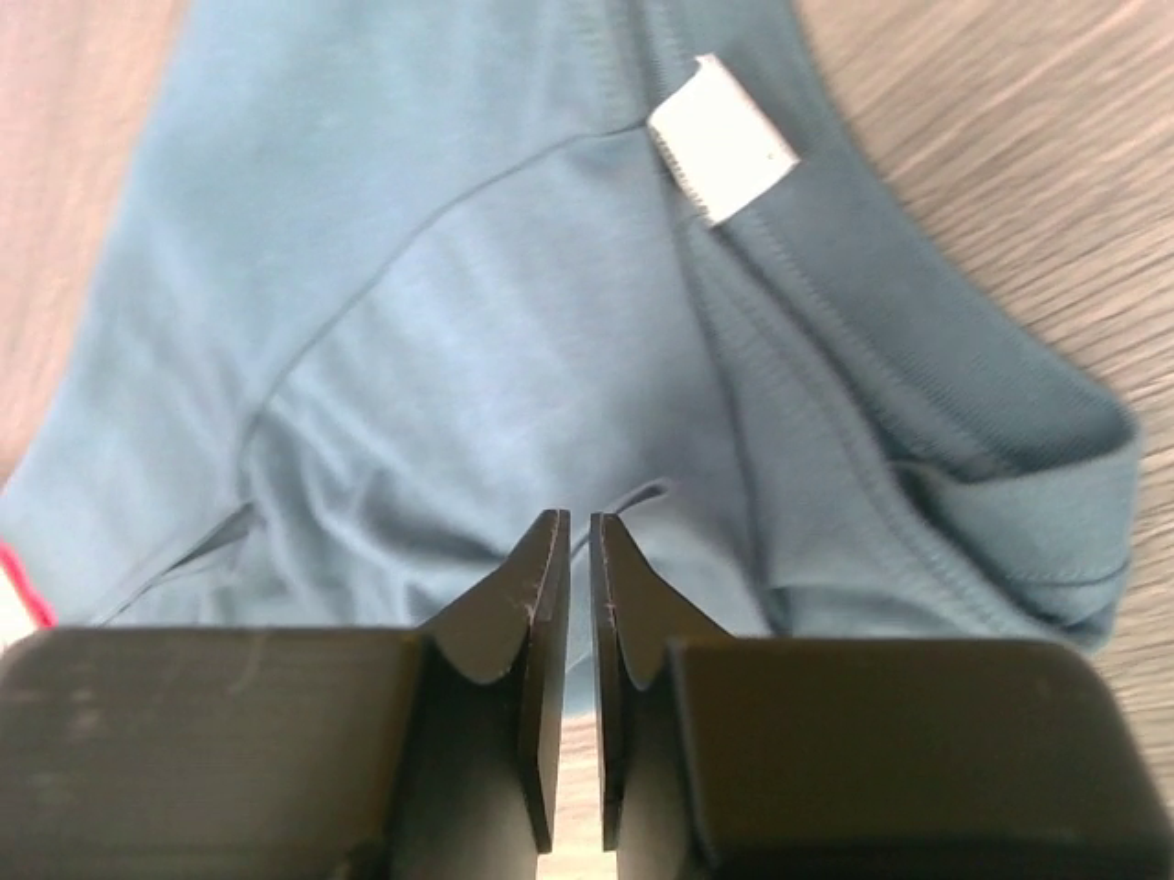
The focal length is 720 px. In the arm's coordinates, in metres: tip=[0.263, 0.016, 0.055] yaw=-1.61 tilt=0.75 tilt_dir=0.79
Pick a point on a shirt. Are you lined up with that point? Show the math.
Shirt: pixel (422, 312)
Where the gripper would land if lowered straight down: (657, 469)
Gap right in the picture ~ -0.075 m
Gap up in the picture ~ 0.029 m
Picture right, in the arm's axes = (cos(yaw), sin(yaw)) = (cos(-1.61), sin(-1.61)) = (-0.039, -0.999)
Picture up, in the arm's axes = (-sin(yaw), cos(yaw)) = (0.999, -0.039)
Move = gap right * picture right + gap up * picture up = -0.075 * (-0.039, -0.999) + 0.029 * (0.999, -0.039) = (0.032, 0.074) m
Target = tip + move = (0.263, 0.016) + (0.032, 0.074) = (0.295, 0.090) m
Length of the move = sqrt(0.032**2 + 0.074**2) = 0.081 m
Lined up (within 0.02 m)? 0.081 >= 0.02, so no
